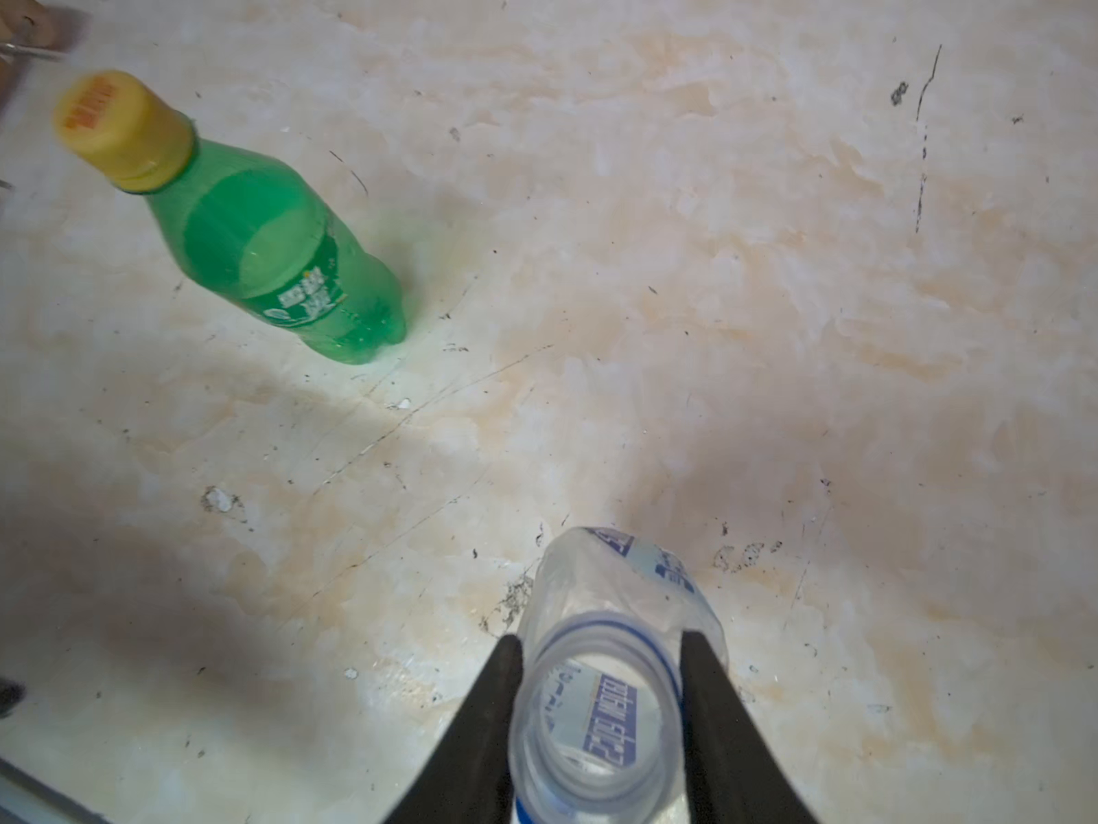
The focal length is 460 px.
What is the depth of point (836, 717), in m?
0.241
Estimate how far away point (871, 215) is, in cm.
30.9
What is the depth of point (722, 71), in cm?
33.9
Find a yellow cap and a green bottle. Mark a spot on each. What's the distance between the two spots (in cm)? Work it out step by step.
Yellow cap: pixel (123, 129), depth ≈ 14.7 cm
Green bottle: pixel (276, 263), depth ≈ 19.7 cm
Offset across the image ≈ 2.9 cm
Depth offset = 19.7 − 14.7 = 5.0 cm
Distance = √(offset across the image² + depth offset²) = √(2.9² + 5.0²) = 5.8 cm
